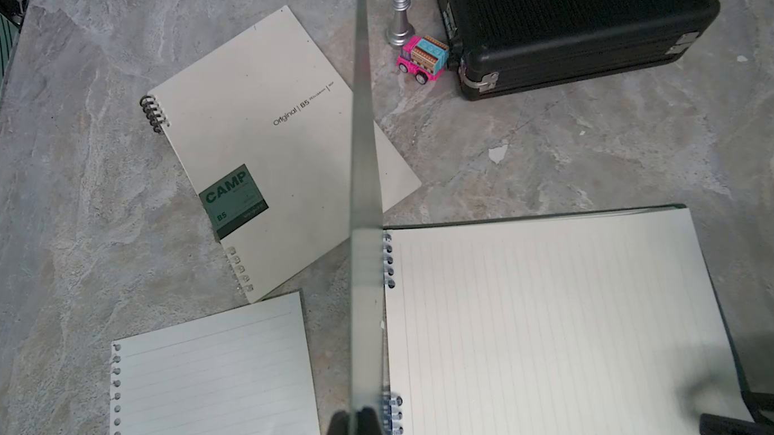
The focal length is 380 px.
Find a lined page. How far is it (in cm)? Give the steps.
Position in the image: (212, 401)
Endpoints: (110, 416), (316, 414)
Span in the image = sqrt((316 - 110)^2 + (416 - 414)^2) = 206 px
Real span: about 17.9 cm
Distance = focal length * real span / span in the image = 380 * 17.9 / 206 = 33.0 cm
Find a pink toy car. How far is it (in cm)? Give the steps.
Position in the image: (422, 60)
Endpoints: (402, 48), (444, 69)
Span in the image = sqrt((444 - 402)^2 + (69 - 48)^2) = 47 px
Real span: about 4.7 cm
Distance = focal length * real span / span in the image = 380 * 4.7 / 47 = 38.0 cm
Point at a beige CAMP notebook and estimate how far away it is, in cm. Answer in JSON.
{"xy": [257, 107], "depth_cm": 40.3}
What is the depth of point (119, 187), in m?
0.397
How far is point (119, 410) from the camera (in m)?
0.322
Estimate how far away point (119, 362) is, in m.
0.336
